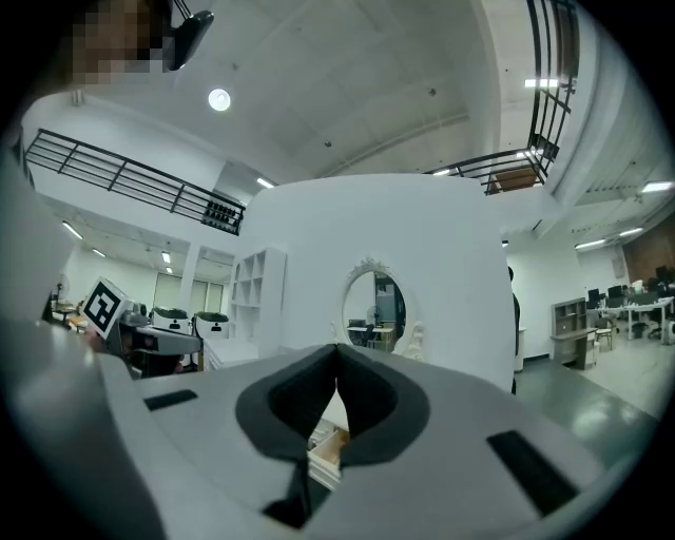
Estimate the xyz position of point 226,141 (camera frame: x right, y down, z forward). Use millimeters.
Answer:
(-2935, -3362, 3034)

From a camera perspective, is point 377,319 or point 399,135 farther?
point 399,135

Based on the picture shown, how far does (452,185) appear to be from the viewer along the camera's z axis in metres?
0.858

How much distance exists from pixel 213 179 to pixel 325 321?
4.437 metres

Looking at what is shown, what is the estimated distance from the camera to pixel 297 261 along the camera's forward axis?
1623 mm

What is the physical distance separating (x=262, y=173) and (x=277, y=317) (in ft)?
14.576

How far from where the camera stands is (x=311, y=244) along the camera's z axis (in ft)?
5.067

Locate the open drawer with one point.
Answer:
(327,448)

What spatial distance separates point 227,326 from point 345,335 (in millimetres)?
2246

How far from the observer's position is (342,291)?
1.133 m

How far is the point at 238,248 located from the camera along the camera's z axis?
9.620 ft

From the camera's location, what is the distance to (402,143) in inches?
153.26

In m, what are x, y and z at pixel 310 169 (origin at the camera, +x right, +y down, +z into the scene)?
(-0.941, -3.550, 5.117)

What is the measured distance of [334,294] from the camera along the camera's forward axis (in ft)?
4.041

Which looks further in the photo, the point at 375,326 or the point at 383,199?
the point at 383,199

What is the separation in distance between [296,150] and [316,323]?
540.9cm

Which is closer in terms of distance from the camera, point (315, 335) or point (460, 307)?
point (460, 307)

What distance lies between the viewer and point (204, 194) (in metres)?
2.825
